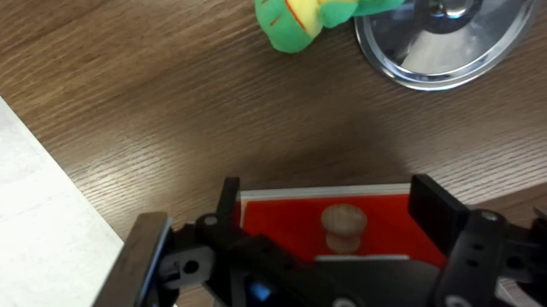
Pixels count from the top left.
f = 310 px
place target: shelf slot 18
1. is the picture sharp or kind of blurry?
it's a little soft, but the main things are still easy to make out.
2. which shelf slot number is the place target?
the place target is shelf slot 18.
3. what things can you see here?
a metal lid, a green and yellow soft item, a red piece with a wooden knob, and a black gripper
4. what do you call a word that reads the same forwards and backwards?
it's called a palindrome.
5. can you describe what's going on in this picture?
a dark gripper is reaching over a red piece with a round wooden knob, on a brown wood-grain surface. a shiny metal lid and a green and yellow soft-looking item sit at the top, and there's a pale white area on the left.
6. What's the depth of the knob at (344, 224) in this frame? Use a full sentence.
Relative to the camera, the knob at (344, 224) sits at a depth of 16.7 centimetres.
